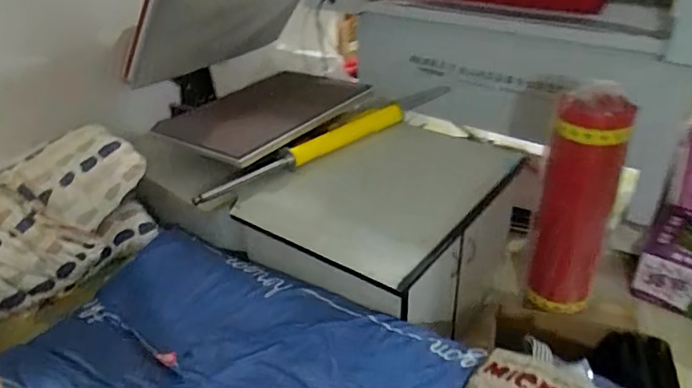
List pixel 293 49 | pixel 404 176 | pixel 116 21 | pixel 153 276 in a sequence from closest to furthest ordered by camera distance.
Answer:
pixel 153 276 → pixel 404 176 → pixel 116 21 → pixel 293 49

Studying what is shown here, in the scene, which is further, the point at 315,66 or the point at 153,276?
the point at 315,66

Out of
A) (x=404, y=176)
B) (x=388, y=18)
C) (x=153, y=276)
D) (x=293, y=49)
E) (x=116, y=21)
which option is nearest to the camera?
(x=153, y=276)

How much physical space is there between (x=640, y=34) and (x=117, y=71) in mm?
1753

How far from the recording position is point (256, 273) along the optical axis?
139.9 cm

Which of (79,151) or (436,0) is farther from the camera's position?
(436,0)

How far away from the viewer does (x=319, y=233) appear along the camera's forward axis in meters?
1.402

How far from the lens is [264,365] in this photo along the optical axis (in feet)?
4.046

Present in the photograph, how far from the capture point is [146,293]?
1.433 m

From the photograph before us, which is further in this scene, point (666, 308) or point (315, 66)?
point (315, 66)

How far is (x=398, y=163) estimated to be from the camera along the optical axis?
5.455 ft

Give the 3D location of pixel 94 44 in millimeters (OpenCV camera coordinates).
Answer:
(-913, -543, 1939)

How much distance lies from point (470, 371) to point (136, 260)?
37.40 inches

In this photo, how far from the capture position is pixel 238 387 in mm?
1203

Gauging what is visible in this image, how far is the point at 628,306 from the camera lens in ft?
5.759

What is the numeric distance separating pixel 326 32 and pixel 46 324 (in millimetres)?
1639

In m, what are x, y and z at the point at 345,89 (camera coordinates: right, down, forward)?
(-0.001, -0.382, 1.948)

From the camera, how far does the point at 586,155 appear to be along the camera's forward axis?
4.565ft

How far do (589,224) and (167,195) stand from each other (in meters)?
1.240

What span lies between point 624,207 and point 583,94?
0.996m

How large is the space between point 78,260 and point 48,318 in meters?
0.204

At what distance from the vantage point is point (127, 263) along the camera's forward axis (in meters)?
1.492

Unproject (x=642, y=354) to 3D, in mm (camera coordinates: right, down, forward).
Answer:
(756, 410, 1363)
